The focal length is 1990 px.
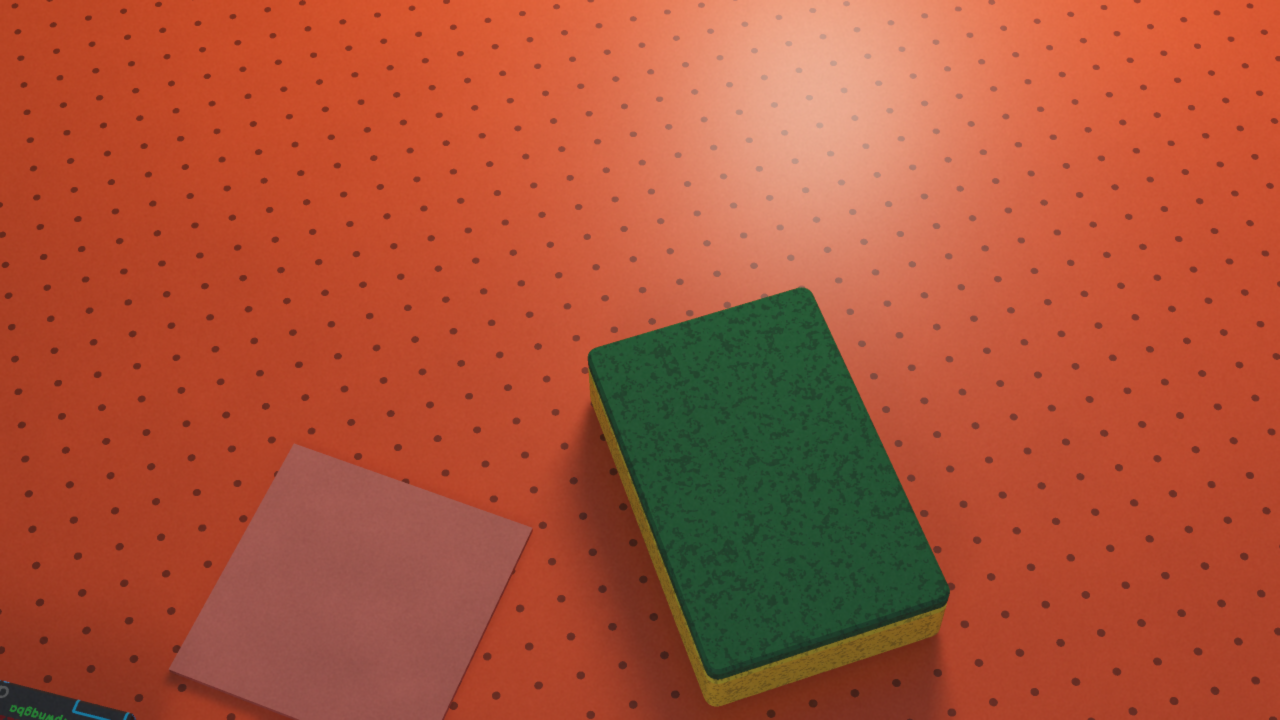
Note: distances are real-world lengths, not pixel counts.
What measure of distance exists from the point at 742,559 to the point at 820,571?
0.022 m

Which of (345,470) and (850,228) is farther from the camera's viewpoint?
(850,228)

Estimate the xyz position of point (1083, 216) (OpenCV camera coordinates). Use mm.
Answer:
(144, -47, 649)

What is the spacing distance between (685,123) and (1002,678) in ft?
0.717

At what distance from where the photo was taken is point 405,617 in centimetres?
57.6

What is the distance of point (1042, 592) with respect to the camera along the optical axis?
0.580m

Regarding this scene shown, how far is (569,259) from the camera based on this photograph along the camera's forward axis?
64.3cm

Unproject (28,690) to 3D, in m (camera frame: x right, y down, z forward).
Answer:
(-0.165, 0.089, 0.537)

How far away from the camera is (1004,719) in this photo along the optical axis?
22.02 inches

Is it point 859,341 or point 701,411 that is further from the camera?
point 859,341

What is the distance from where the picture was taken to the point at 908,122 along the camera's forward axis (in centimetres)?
67.0

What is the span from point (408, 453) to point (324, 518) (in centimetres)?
3.3

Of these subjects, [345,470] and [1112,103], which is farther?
[1112,103]

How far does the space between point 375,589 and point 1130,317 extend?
0.250 m

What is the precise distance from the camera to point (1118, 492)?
596 mm

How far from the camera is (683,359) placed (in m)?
0.592

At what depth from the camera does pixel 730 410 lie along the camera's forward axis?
58.2 cm
